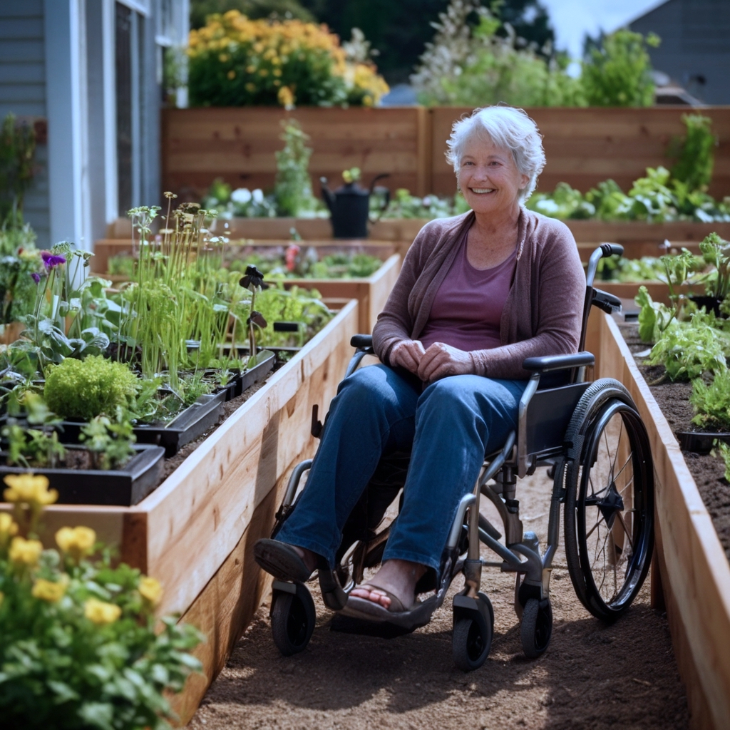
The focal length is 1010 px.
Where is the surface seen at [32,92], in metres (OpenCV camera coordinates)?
(-1.84, -1.51, 5.57)

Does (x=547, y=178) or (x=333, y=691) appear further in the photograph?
(x=547, y=178)

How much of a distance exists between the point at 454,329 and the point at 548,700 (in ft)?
3.12

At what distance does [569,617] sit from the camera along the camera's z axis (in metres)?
2.59

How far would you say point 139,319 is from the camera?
2760 millimetres

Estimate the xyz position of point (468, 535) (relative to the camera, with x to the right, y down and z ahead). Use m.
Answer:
(0.23, 0.37, 2.20)

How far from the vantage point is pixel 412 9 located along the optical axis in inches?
1146

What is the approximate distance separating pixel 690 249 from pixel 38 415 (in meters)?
5.12

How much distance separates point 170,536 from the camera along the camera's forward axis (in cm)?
179

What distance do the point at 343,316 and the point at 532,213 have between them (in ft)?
4.59

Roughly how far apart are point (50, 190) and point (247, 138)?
2419 mm

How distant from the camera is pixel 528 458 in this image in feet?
7.60

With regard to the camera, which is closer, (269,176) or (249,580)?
(249,580)

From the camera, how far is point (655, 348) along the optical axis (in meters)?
3.22

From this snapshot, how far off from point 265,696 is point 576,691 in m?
0.66

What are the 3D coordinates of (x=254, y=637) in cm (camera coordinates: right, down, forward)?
(-26, 66, 242)

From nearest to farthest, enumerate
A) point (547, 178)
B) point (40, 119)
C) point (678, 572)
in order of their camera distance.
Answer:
point (678, 572)
point (40, 119)
point (547, 178)

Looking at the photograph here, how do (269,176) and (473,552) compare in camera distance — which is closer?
(473,552)

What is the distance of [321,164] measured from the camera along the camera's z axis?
782cm

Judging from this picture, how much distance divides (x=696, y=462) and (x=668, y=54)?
26098mm

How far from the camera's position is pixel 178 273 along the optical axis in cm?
290

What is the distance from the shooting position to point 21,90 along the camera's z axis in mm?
5570

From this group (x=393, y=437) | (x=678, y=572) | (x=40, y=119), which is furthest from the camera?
(x=40, y=119)
